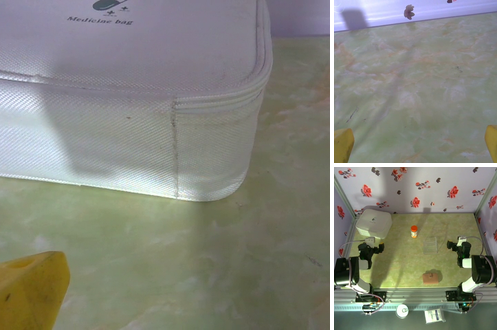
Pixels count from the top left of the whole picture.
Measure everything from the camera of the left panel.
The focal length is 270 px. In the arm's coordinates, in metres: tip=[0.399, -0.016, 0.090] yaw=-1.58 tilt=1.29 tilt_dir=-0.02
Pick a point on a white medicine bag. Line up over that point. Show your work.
White medicine bag: at (116, 103)
Spot straight below the gripper: (197, 314)
Error right in the image ≈ -0.047 m
Error up in the image ≈ 0.079 m
Image right, in the arm's axes = (cos(yaw), sin(yaw)) = (cos(-1.58), sin(-1.58)) = (-0.009, -1.000)
Image up, in the arm's axes = (-sin(yaw), cos(yaw)) = (1.000, -0.009)
Move = error right * image right + error up * image up = -0.047 * (-0.009, -1.000) + 0.079 * (1.000, -0.009) = (0.079, 0.046) m
New position = tip + move = (0.399, -0.016) + (0.079, 0.046) = (0.478, 0.030) m
Distance to move = sqrt(0.079^2 + 0.046^2) = 0.091 m
Lined up already (within 0.02 m)? 0.091 >= 0.02, so no
